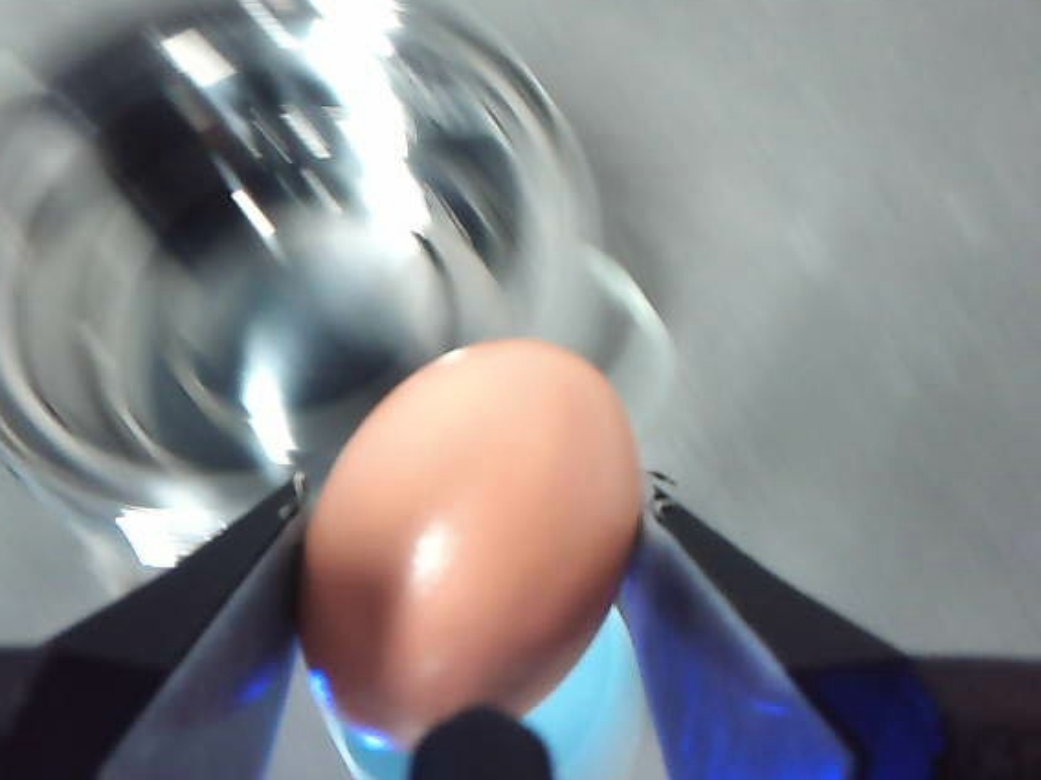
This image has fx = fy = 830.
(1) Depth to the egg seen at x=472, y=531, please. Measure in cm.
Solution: 9.6
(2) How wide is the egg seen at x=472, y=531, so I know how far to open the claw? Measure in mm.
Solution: 40
